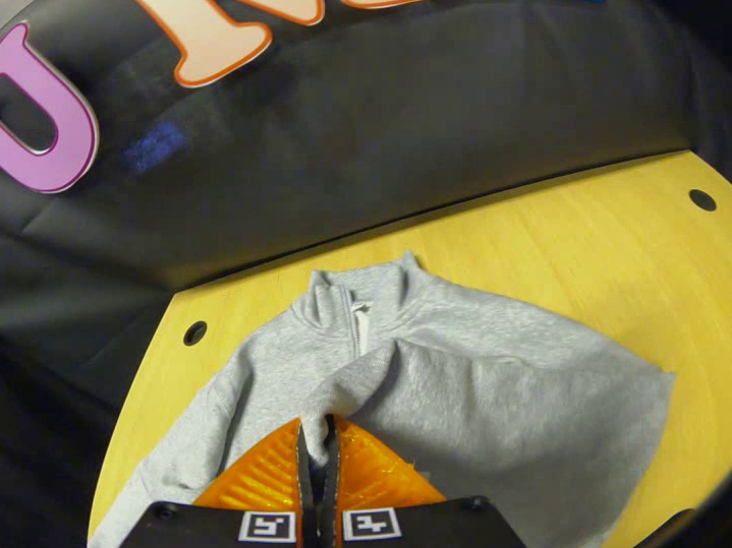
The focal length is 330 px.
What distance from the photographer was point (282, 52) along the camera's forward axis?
0.286 metres

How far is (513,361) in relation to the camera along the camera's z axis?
0.249m

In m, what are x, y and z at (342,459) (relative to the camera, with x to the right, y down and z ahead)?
(-0.006, 0.073, 0.097)

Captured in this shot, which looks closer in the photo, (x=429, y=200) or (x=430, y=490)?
(x=430, y=490)

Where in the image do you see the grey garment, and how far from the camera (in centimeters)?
(479, 398), 21.8 centimeters

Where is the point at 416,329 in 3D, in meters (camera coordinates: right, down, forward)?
(0.055, 0.066, 0.338)

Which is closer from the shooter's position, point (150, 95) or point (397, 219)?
point (150, 95)

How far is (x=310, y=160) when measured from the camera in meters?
0.405

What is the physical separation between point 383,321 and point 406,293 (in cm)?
4.6

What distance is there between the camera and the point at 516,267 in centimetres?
36.9

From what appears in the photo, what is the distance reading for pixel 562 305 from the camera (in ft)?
1.011

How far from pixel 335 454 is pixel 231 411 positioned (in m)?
0.287

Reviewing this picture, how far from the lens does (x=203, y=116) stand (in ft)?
1.078

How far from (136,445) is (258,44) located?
66.2 centimetres

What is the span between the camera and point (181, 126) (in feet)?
1.085

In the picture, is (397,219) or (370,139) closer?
(370,139)

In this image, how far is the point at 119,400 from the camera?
1.999 feet

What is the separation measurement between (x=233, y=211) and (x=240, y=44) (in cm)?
27.7
